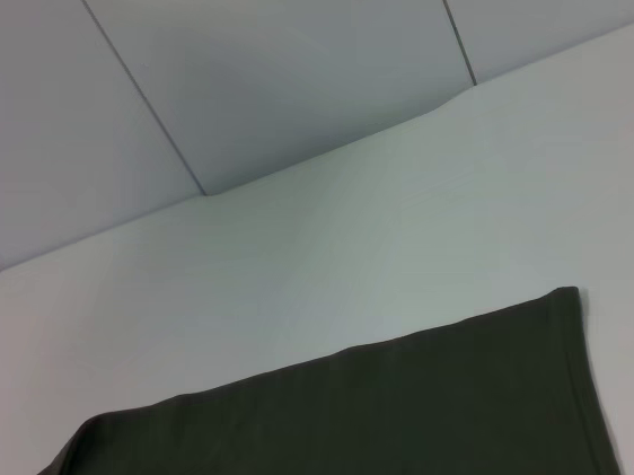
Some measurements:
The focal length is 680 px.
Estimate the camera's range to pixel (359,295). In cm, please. Approx. 57.6 centimetres
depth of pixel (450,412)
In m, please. Approx. 0.426 metres
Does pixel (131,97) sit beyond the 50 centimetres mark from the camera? Yes
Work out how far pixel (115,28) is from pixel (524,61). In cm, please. Approx. 47.6 centimetres
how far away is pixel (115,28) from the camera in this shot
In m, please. Approx. 0.812 metres
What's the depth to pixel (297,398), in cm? Approx. 50.5 centimetres
